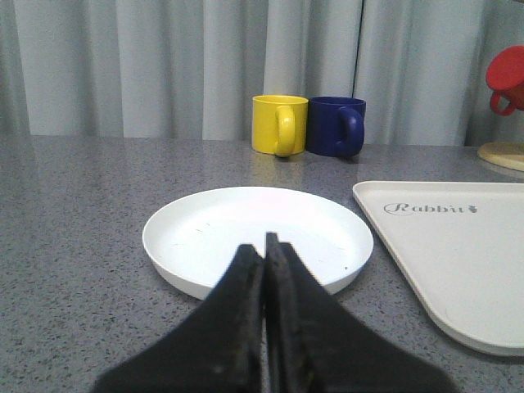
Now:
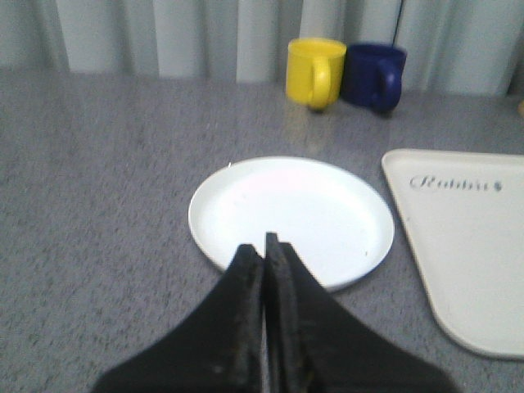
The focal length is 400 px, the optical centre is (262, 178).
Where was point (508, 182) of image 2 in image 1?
[482, 206]
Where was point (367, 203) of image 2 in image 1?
[342, 223]
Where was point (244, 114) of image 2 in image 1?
[210, 162]
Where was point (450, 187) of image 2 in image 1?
[425, 211]
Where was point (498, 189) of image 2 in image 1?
[473, 211]
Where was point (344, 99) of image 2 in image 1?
[309, 150]
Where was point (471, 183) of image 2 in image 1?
[445, 208]
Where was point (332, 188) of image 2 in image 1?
[304, 214]
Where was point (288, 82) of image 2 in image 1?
[254, 135]
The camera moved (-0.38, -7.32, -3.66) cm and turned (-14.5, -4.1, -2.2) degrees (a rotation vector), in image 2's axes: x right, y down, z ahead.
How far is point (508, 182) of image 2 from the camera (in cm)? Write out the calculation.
Match in image 1: (482, 206)
Lens distortion: small
Without the rotation = (482, 206) rotated by (14.5, 4.1, 2.2) degrees = (525, 112)
Disparity in y = 112 - 182 = -70 px
Pixels from centre = 112 - 178 = -66 px
Depth = (focal length · move down - pixels from centre · move ahead) / disparity = (400 · (-7.32) - (-66) · (-3.66)) / (-70) = (-2928 - 241.56) / (-70) = -3169.56 / (-70) = 45.3 cm
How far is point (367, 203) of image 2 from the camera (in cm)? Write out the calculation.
Match in image 1: (342, 223)
Lens distortion: small
Without the rotation = (342, 223) rotated by (14.5, 4.1, 2.2) degrees = (373, 125)
Disparity in y = 125 - 203 = -78 px
Pixels from centre = 125 - 178 = -53 px
Depth = (focal length · move down - pixels from centre · move ahead) / disparity = (400 · (-7.32) - (-53) · (-3.66)) / (-78) = (-2928 - 193.98) / (-78) = -3121.98 / (-78) = 40.0 cm
